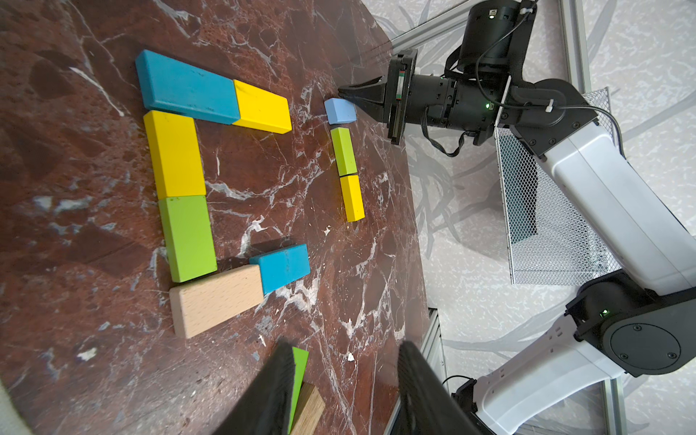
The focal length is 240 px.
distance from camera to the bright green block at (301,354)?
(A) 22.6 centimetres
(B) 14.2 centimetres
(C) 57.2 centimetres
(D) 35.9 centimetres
(A) 22.6 centimetres
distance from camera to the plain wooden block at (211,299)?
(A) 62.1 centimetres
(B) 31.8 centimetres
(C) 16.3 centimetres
(C) 16.3 centimetres
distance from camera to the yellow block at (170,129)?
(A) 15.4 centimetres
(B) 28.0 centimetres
(A) 15.4 centimetres
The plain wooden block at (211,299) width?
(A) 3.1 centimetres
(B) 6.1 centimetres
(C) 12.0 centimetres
(A) 3.1 centimetres
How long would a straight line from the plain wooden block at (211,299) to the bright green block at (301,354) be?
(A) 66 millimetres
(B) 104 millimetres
(B) 104 millimetres
